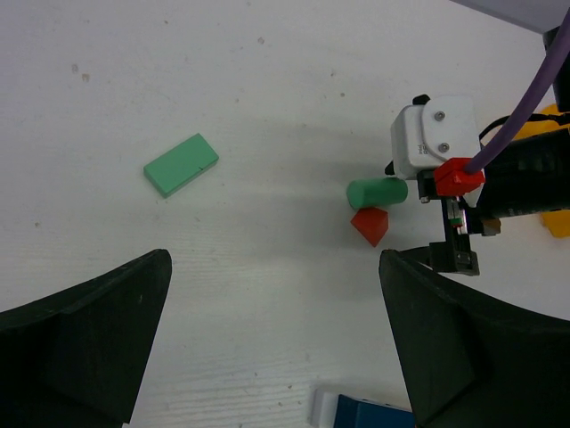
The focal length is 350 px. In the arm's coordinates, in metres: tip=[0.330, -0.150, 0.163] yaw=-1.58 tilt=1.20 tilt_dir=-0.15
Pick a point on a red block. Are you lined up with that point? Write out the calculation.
Red block: pixel (370, 220)
Spot straight below the gripper: (210, 305)
Offset right in the picture ≈ 0.159 m
Offset up in the picture ≈ 0.091 m
Picture right, in the arm's axes = (cos(yaw), sin(yaw)) = (cos(-1.58), sin(-1.58)) = (-0.009, -1.000)
Picture up, in the arm's axes = (-sin(yaw), cos(yaw)) = (1.000, -0.009)
Move = offset right × picture right + offset up × picture up = 0.159 × (-0.009, -1.000) + 0.091 × (1.000, -0.009) = (0.090, -0.160) m
Target = tip + move = (0.330, -0.150) + (0.090, -0.160) = (0.420, -0.310) m
Distance to move = √(0.090² + (-0.160)²) = 0.184 m
Lined up (within 0.02 m)? 0.184 ≥ 0.02, so no
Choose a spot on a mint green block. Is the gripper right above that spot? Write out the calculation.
Mint green block: pixel (173, 169)
Spot straight below the gripper: (210, 305)
Offset right in the picture ≈ -0.043 m
Offset up in the picture ≈ 0.108 m
Picture right, in the arm's axes = (cos(yaw), sin(yaw)) = (cos(-1.58), sin(-1.58)) = (-0.009, -1.000)
Picture up, in the arm's axes = (-sin(yaw), cos(yaw)) = (1.000, -0.009)
Move = offset right × picture right + offset up × picture up = -0.043 × (-0.009, -1.000) + 0.108 × (1.000, -0.009) = (0.108, 0.042) m
Target = tip + move = (0.330, -0.150) + (0.108, 0.042) = (0.438, -0.108) m
Distance to move = √(0.108² + 0.042²) = 0.116 m
Lined up (within 0.02 m)? 0.116 ≥ 0.02, so no
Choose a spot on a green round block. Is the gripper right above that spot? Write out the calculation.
Green round block: pixel (378, 192)
Spot straight below the gripper: (210, 305)
Offset right in the picture ≈ 0.156 m
Offset up in the picture ≈ 0.114 m
Picture right, in the arm's axes = (cos(yaw), sin(yaw)) = (cos(-1.58), sin(-1.58)) = (-0.009, -1.000)
Picture up, in the arm's axes = (-sin(yaw), cos(yaw)) = (1.000, -0.009)
Move = offset right × picture right + offset up × picture up = 0.156 × (-0.009, -1.000) + 0.114 × (1.000, -0.009) = (0.113, -0.157) m
Target = tip + move = (0.330, -0.150) + (0.113, -0.157) = (0.443, -0.307) m
Distance to move = √(0.113² + (-0.157)²) = 0.193 m
Lined up (within 0.02 m)? 0.193 ≥ 0.02, so no
